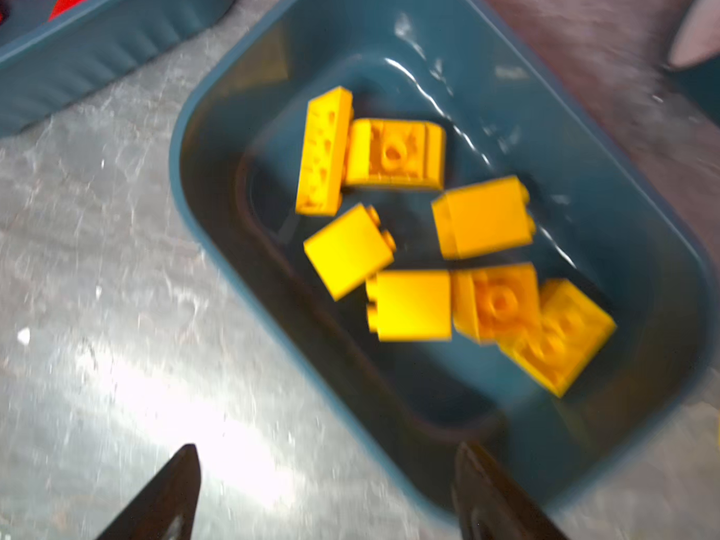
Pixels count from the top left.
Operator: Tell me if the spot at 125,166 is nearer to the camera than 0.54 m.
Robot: yes
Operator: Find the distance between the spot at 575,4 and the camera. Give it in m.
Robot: 0.230
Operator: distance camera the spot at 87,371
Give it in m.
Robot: 0.217
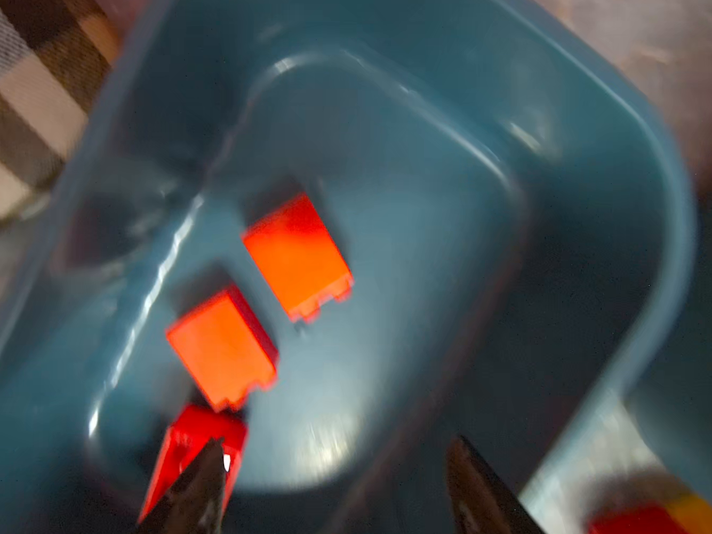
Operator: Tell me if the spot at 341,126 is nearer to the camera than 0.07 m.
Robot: no
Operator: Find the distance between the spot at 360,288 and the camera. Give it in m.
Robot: 0.166
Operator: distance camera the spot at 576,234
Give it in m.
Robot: 0.139
